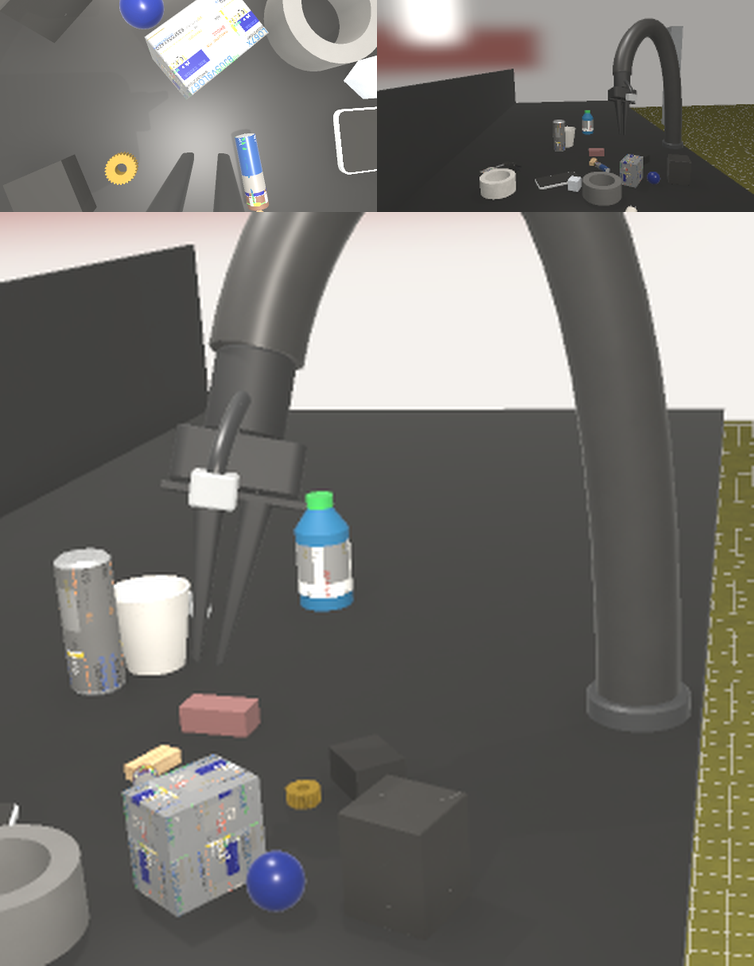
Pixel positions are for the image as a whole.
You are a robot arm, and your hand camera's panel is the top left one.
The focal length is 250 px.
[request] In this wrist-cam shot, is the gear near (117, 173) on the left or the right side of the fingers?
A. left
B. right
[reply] A
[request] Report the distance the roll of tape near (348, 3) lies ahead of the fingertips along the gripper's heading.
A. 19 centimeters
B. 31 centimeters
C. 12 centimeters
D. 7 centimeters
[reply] A
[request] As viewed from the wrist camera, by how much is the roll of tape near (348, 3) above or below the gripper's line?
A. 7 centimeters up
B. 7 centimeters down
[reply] A
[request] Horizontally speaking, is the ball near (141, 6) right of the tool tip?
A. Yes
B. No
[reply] B
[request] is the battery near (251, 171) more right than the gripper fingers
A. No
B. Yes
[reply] B
